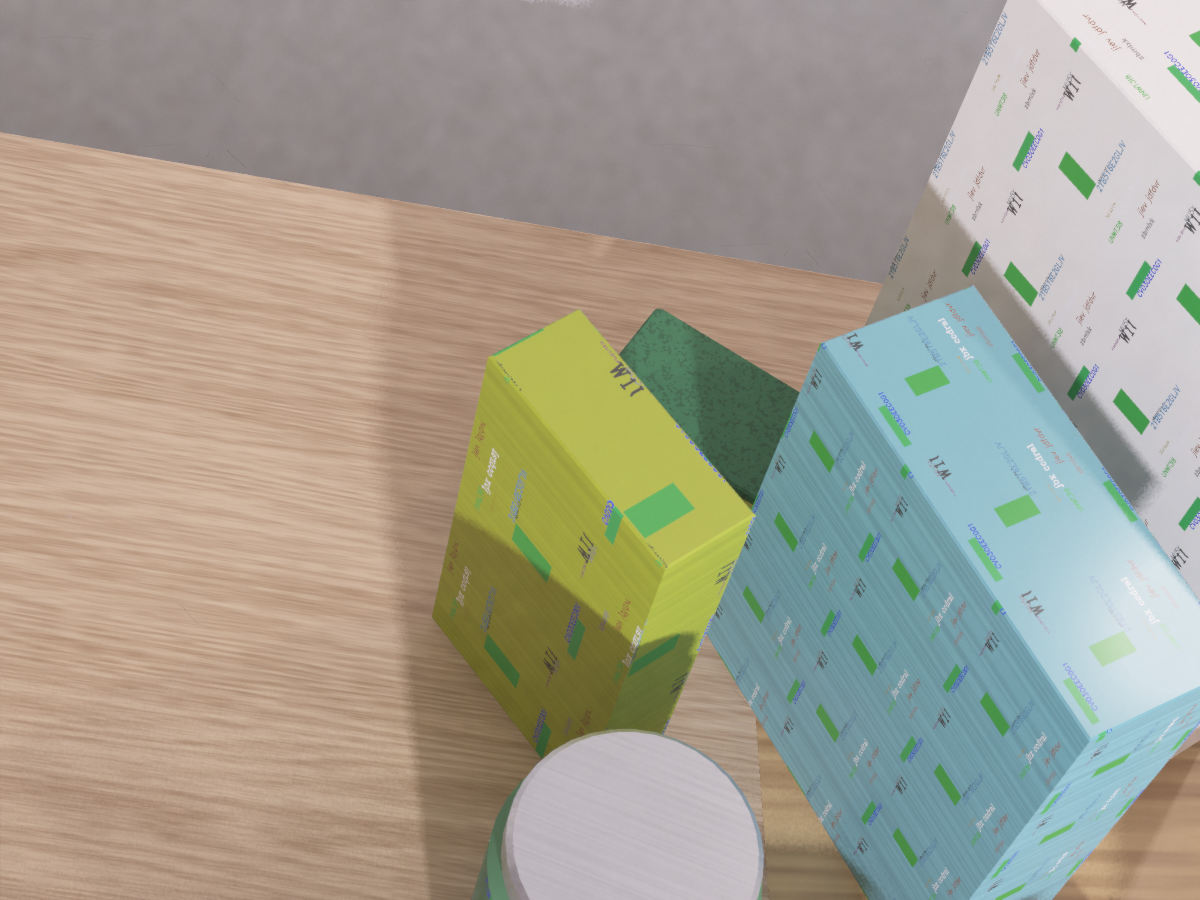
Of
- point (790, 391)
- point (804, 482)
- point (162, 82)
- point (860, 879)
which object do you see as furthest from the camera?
point (162, 82)

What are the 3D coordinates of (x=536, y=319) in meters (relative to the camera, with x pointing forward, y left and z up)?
(1.026, 0.027, 0.056)

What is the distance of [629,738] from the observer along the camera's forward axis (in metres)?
0.759

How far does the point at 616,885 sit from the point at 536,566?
0.467 ft

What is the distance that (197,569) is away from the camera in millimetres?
936

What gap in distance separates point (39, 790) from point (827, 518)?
0.303 meters

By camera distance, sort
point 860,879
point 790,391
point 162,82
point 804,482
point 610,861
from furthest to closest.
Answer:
point 162,82 → point 790,391 → point 860,879 → point 804,482 → point 610,861

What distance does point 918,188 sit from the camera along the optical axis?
140.2 centimetres

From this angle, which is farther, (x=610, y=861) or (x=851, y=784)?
(x=851, y=784)

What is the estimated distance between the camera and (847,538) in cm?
82.2

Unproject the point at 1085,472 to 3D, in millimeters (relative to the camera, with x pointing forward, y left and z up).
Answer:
(781, -157, -7)

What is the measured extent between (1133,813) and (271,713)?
0.338 m

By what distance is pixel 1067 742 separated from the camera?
0.739m

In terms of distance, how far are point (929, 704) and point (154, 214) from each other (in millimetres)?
412

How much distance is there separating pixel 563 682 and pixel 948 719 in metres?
0.144

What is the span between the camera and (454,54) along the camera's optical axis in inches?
52.81

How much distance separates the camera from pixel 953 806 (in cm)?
82.0

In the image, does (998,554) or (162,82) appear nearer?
(998,554)

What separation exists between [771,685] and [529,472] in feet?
0.540

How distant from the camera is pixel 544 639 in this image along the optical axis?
2.824 feet

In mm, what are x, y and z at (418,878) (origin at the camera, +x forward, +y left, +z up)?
(883, 67, -157)

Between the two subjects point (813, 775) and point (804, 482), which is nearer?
point (804, 482)

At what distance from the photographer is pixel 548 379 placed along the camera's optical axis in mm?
789
